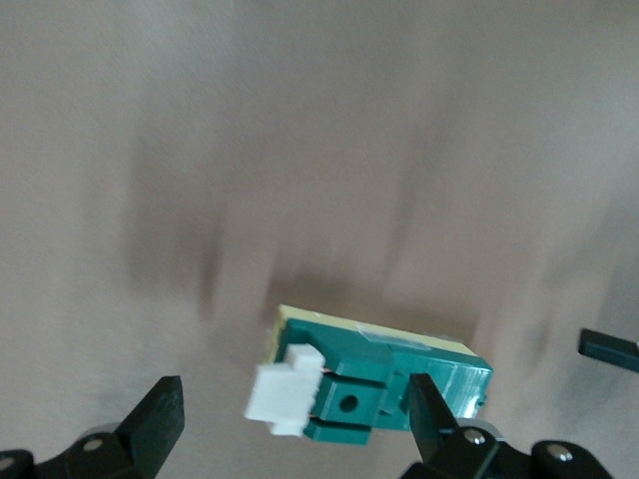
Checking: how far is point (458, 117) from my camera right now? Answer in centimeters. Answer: ~20.7cm.
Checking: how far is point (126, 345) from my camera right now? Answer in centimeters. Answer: ~18.3cm.
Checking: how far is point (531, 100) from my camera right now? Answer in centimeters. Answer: ~21.7cm.
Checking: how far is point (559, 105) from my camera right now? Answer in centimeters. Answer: ~22.3cm.
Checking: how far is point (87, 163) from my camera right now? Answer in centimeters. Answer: ~16.4cm.
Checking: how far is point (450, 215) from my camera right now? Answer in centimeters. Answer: ~21.8cm.
